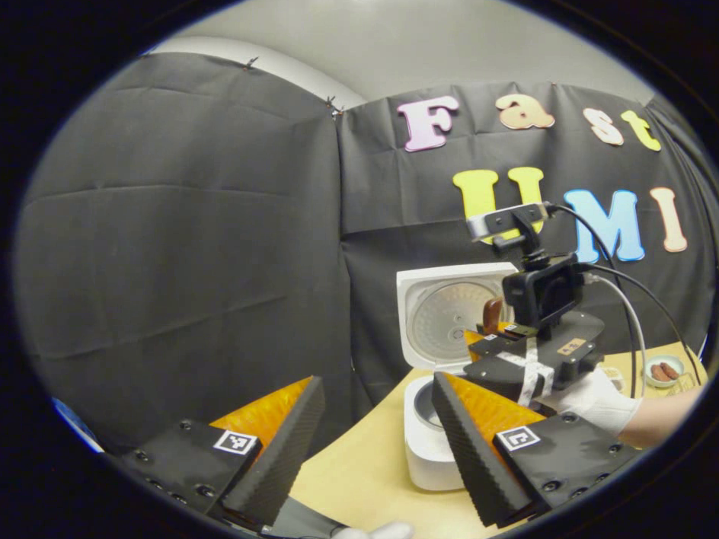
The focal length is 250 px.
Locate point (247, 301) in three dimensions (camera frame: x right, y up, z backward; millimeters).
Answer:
(-378, -121, -749)

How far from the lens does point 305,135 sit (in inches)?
38.37

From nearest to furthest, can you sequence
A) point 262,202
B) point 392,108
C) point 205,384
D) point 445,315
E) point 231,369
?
point 445,315 < point 205,384 < point 231,369 < point 262,202 < point 392,108

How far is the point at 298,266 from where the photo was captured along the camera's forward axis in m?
0.94

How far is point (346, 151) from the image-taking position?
3.782 feet

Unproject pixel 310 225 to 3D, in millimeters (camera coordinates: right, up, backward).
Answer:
(-209, 210, -1000)

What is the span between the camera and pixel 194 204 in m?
0.59

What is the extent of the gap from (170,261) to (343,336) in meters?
0.83

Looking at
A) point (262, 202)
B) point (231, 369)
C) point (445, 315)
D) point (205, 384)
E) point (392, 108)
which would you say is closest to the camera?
point (445, 315)

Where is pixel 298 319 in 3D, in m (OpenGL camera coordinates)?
(-0.241, -0.223, -0.923)

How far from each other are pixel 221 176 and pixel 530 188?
3.675 ft

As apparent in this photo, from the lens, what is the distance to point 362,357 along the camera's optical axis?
1150 mm

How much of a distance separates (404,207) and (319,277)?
501mm

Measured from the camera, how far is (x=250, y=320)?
29.57 inches

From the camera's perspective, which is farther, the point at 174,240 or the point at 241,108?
the point at 241,108

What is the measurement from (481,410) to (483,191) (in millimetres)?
961

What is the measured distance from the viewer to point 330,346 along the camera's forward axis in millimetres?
1033

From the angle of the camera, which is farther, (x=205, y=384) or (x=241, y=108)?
(x=241, y=108)

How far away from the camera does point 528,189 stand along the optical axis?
72.7 cm

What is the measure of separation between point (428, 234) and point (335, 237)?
1.398 feet

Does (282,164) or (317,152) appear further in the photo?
(317,152)

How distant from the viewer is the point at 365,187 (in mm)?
1099

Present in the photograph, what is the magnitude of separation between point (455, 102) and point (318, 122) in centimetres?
70.7
